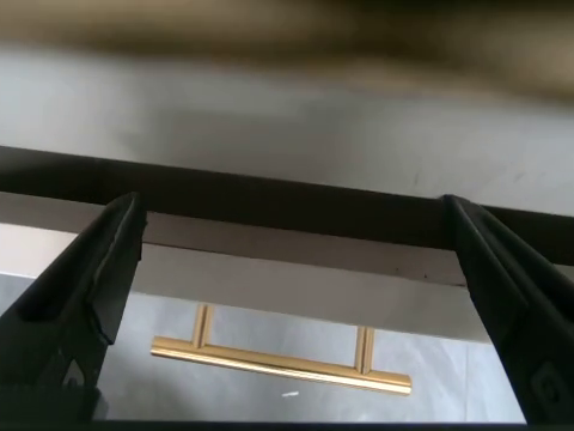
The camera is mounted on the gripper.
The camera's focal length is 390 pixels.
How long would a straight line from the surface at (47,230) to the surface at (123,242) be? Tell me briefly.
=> That's roughly 52 mm.
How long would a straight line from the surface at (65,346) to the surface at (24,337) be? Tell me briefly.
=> That's roughly 7 mm.
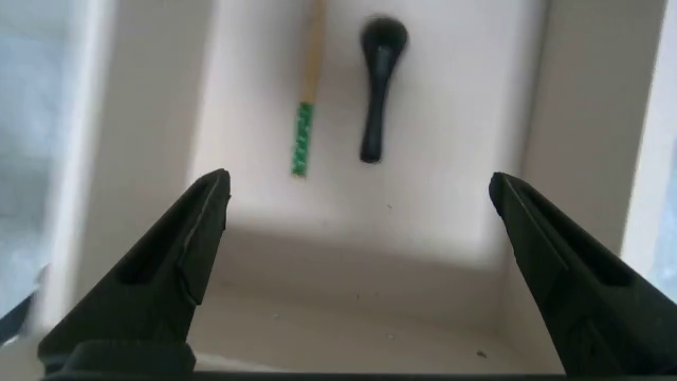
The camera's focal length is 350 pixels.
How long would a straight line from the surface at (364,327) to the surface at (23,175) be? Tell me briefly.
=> That's roughly 879 mm.
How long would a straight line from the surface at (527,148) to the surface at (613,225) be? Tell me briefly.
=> That's roughly 128 mm.
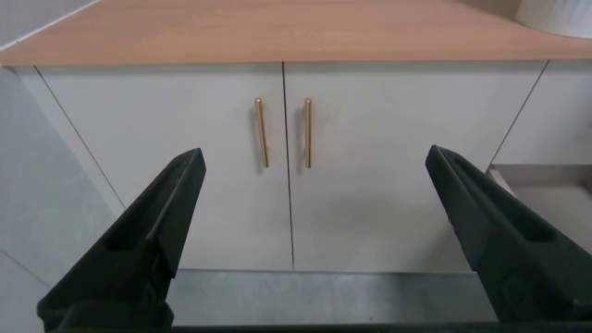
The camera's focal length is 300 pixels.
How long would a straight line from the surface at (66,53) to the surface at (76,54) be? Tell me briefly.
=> That's roughly 17 mm.
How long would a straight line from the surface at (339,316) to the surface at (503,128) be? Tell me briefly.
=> That's roughly 692 mm.
